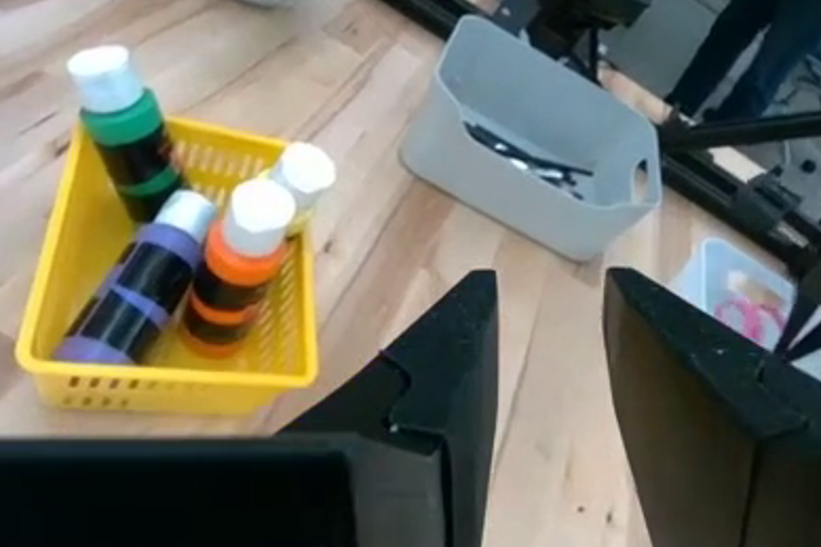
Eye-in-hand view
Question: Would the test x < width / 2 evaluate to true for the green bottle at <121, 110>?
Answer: yes

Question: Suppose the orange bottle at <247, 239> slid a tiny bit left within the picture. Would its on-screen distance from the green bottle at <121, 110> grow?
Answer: no

